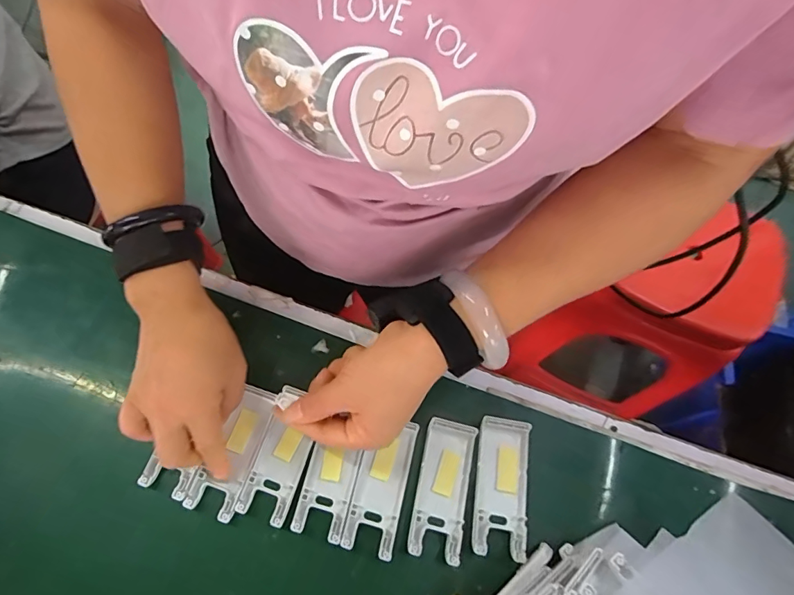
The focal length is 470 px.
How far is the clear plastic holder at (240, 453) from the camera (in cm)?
38.1
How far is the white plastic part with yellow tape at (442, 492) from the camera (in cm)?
36.8
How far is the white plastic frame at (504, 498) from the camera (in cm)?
37.2
